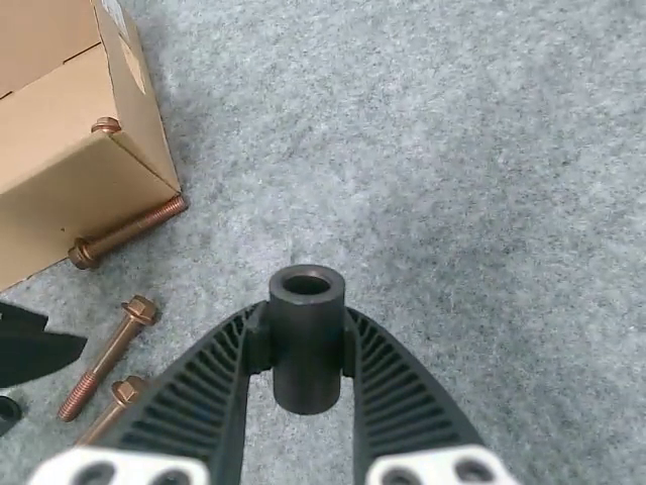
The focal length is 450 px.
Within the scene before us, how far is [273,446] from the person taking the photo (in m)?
0.22

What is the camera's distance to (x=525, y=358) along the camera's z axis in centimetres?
20.2

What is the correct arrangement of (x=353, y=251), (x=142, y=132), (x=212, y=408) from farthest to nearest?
1. (x=142, y=132)
2. (x=353, y=251)
3. (x=212, y=408)

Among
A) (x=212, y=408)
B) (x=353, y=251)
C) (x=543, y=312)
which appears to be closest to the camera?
(x=212, y=408)

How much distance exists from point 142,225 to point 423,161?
17.2cm

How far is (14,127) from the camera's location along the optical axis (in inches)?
14.17

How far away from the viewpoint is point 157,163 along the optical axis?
0.26m

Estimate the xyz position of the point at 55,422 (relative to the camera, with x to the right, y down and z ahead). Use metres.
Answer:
(-0.153, 0.099, 0.251)

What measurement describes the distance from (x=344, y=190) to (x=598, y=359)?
0.15 meters

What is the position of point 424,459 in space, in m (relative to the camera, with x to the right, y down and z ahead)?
(0.015, 0.036, 0.075)

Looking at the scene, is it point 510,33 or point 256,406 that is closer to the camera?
point 256,406

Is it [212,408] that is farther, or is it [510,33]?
[510,33]

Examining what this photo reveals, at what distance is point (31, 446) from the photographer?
24.8 centimetres

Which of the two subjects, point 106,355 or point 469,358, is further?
point 106,355

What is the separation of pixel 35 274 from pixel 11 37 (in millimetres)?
188

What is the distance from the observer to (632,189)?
218 mm

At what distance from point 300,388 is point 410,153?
0.562 ft

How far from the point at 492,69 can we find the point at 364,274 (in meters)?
0.14

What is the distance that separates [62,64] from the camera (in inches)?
14.69

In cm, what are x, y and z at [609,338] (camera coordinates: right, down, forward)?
(11.9, 4.1, 19.6)

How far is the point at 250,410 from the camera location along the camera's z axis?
0.740 ft

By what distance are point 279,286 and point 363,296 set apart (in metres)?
0.12

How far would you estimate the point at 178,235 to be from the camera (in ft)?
0.91
